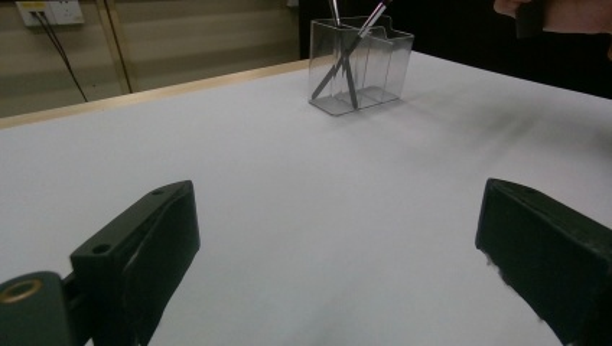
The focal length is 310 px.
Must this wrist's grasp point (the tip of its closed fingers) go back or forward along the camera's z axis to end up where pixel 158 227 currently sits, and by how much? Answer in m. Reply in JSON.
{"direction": "back", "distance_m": 0.042}

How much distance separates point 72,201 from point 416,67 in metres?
0.56

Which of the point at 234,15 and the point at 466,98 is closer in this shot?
the point at 466,98

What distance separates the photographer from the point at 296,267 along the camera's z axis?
198mm

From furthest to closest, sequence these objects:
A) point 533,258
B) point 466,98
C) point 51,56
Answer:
1. point 51,56
2. point 466,98
3. point 533,258

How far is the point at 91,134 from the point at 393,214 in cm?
30.6

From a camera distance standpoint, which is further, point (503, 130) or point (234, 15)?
point (234, 15)

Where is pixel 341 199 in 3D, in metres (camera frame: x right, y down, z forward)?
(0.028, 0.021, 0.255)

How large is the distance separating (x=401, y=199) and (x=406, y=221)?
0.03 metres

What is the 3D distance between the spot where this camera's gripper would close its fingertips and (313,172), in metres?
0.17

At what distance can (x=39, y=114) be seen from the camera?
0.40 m

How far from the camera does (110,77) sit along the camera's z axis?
1262 millimetres

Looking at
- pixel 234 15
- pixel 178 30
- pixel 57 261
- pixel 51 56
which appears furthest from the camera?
pixel 234 15

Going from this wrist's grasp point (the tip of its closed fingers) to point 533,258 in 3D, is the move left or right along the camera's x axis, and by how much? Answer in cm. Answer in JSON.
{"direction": "right", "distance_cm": 4.5}

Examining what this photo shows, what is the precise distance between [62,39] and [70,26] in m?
0.05

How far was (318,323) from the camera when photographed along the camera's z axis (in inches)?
6.60

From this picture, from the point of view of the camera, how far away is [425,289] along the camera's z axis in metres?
0.19

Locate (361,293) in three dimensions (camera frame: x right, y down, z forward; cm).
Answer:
(3.2, 7.1, 18.4)

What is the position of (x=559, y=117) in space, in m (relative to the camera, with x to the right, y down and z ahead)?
(0.340, -0.075, 0.417)

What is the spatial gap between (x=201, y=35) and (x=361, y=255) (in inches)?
58.45

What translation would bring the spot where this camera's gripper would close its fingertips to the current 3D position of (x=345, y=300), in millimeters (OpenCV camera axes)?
(13, 66, 66)

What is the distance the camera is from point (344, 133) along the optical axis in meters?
0.35

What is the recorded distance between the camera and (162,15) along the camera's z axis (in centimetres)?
128.3

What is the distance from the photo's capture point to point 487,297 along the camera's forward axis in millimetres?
185

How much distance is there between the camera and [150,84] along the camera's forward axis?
1.38m

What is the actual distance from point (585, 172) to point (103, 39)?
1.47 metres

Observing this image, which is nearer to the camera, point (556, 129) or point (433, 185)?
point (433, 185)
